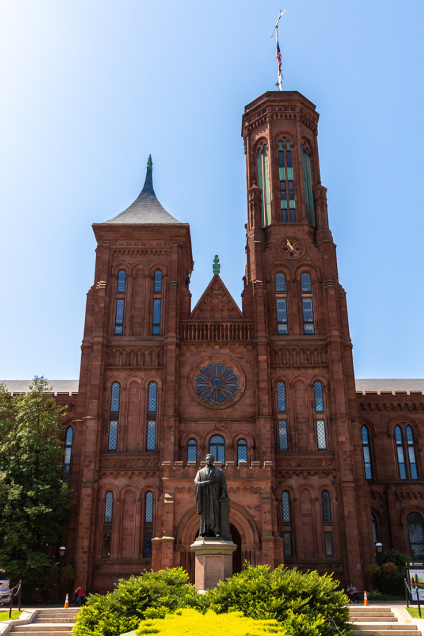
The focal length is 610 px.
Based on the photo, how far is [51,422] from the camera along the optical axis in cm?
3488

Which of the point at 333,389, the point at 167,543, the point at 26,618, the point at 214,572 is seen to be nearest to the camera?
the point at 214,572

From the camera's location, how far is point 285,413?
37.1 m

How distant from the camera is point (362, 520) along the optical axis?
34.9 meters

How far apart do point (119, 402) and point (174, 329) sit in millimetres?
5614

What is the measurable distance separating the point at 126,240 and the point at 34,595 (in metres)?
22.4

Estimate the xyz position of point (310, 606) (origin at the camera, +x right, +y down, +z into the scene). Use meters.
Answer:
(2.53, 7.42, 15.60)

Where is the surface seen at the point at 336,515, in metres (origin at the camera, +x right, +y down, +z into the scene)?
(7.10, 11.25, 34.56)

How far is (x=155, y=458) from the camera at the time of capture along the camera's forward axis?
1406 inches

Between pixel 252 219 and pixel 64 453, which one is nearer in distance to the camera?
pixel 64 453

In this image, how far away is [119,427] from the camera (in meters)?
36.6

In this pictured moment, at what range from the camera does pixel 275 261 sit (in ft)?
135

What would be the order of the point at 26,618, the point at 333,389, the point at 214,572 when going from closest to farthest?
the point at 214,572 → the point at 26,618 → the point at 333,389

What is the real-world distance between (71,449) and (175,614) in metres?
26.2

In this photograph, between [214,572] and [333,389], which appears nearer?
[214,572]

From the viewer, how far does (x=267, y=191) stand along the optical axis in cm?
4394

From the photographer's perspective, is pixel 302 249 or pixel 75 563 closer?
pixel 75 563

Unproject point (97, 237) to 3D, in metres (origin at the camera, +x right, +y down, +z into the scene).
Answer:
(-7.87, -5.55, 41.59)

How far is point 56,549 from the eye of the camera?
3500 centimetres

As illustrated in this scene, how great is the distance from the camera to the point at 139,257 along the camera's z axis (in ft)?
136

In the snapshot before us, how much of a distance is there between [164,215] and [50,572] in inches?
949

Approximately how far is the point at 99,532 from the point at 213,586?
18.6 m

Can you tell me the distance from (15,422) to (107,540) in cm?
891
